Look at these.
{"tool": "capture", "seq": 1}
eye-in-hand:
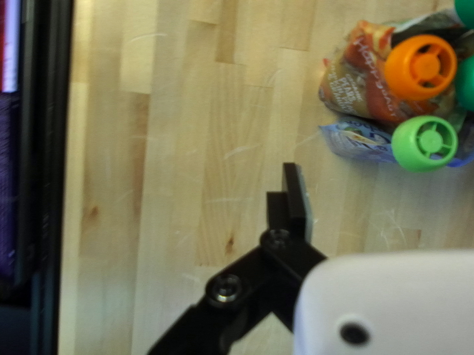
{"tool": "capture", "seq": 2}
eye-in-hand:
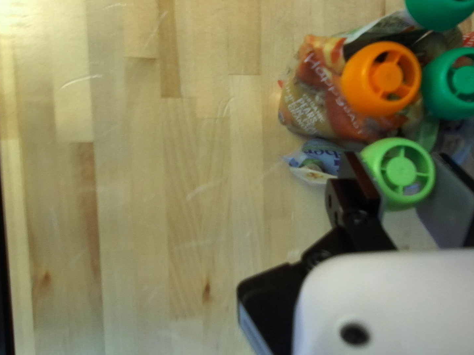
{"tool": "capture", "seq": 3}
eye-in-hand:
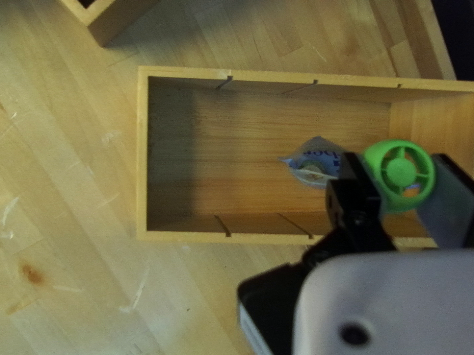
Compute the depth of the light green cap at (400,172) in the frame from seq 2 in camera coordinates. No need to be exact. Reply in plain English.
Its depth is about 15cm.

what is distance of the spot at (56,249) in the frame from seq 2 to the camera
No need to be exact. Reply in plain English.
The depth is 30cm.

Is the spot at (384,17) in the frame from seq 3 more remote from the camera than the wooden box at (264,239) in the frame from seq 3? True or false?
True

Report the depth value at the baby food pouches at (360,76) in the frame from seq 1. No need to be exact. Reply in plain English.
I'd say 24cm.

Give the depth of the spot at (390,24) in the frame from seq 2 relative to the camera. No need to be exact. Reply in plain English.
About 16cm from the camera.

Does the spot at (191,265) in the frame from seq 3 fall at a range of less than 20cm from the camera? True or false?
False

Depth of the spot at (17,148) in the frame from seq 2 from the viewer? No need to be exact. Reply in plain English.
Close to 29cm.

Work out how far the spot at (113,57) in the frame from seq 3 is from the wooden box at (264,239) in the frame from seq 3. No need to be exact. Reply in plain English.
I get 19cm.

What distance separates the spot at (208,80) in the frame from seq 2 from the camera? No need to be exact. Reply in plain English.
Close to 30cm.

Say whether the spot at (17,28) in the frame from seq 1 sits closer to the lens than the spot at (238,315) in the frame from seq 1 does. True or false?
False

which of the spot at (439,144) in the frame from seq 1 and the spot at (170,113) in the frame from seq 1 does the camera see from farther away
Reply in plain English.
The spot at (170,113) in the frame from seq 1 is the farther one.

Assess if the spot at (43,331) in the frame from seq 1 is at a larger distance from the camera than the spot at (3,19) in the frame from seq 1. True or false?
True

